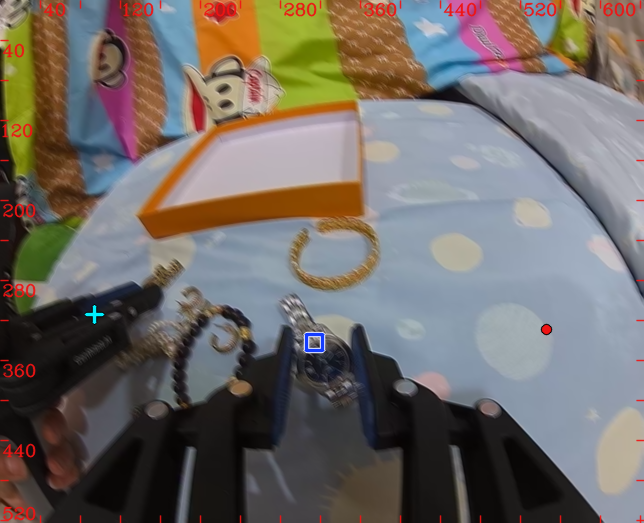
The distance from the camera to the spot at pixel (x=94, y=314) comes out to 0.113 metres.
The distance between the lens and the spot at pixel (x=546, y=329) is 0.119 metres.
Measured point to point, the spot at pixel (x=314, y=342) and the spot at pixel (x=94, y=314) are 0.121 metres apart.
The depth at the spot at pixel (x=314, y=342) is 0.114 metres.
